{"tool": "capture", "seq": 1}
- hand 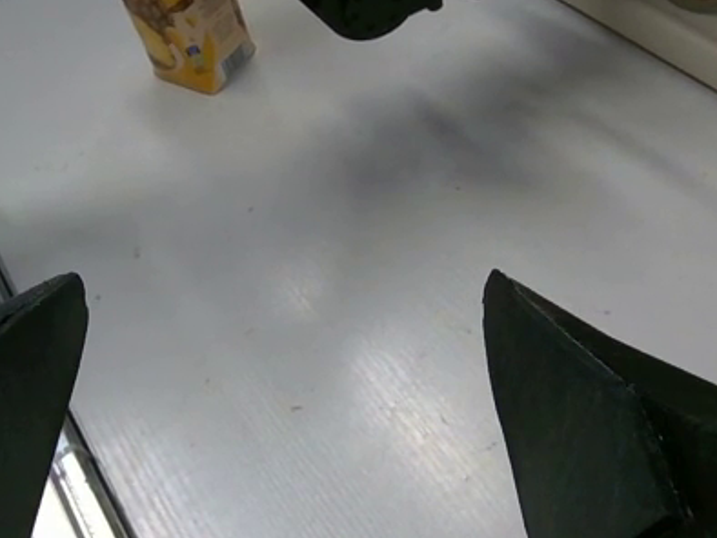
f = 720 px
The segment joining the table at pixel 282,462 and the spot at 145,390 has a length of 9.9 cm.
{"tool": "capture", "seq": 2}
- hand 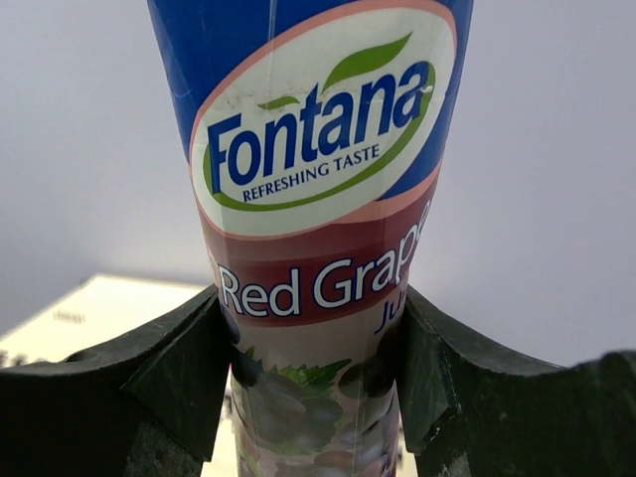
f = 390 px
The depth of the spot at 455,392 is 6.5 cm.
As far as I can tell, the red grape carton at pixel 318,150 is 7.4 cm from the camera.
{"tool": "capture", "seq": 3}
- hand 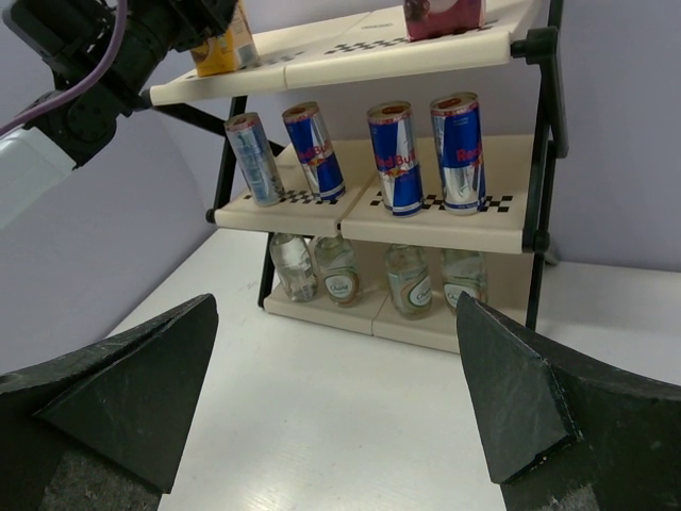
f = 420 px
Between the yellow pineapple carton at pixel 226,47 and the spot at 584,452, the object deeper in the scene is the yellow pineapple carton at pixel 226,47.
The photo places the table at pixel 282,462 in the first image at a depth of 40.0 cm.
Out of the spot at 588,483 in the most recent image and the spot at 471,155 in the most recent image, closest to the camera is the spot at 588,483 in the most recent image.
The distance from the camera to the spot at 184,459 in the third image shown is 60.0 cm.
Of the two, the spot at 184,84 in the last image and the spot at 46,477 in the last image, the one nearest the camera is the spot at 46,477 in the last image.
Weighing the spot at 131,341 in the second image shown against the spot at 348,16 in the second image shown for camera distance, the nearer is the spot at 348,16 in the second image shown.
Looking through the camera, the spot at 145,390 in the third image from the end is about 43.3 cm away.
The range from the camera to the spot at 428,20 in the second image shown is 6.7 cm.
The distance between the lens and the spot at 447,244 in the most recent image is 49.5 cm.
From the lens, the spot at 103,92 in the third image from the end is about 58.1 cm away.
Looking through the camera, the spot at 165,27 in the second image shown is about 7.0 cm away.
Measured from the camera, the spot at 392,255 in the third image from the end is 45.9 cm away.
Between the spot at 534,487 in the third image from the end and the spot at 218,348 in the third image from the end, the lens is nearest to the spot at 534,487 in the third image from the end.
